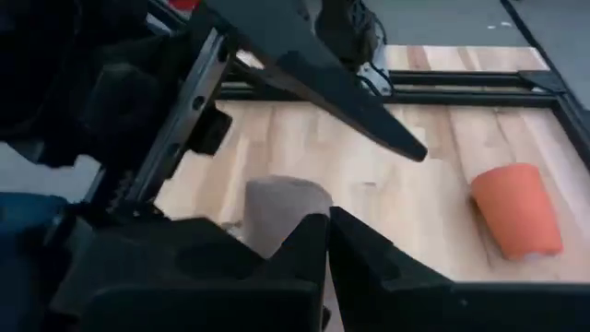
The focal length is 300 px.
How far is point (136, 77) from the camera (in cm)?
9.8
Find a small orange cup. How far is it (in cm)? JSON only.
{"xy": [511, 196], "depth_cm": 35.7}
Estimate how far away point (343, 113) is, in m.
0.092
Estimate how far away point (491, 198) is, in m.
0.373
